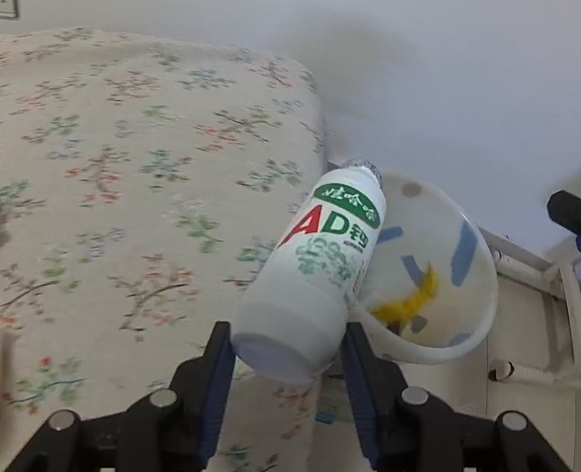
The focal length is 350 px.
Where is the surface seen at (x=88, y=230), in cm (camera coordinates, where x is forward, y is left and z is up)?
(20.1, 13.4, 0.4)

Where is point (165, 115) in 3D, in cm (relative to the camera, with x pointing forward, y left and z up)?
(27.2, 10.8, 10.5)

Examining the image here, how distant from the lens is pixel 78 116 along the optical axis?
0.820 ft

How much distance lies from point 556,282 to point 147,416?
95.6 cm

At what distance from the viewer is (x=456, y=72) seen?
1.489ft

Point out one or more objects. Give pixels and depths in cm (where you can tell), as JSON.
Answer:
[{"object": "white AD bottle", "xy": [321, 270], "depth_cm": 10.8}, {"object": "socket", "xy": [6, 1]}]

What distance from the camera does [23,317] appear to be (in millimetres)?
157

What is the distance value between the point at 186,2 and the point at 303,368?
0.57 metres

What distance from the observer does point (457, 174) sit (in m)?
0.61

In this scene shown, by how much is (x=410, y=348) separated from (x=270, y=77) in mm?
295

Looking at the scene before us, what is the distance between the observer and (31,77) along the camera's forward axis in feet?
0.85

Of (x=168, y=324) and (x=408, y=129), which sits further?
(x=408, y=129)

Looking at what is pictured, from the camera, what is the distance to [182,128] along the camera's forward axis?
0.880 feet

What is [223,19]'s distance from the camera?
464mm

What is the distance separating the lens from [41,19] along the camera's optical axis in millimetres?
461

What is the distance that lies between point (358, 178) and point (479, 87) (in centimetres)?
46.7

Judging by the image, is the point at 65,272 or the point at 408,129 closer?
the point at 65,272

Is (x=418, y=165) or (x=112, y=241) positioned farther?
(x=418, y=165)
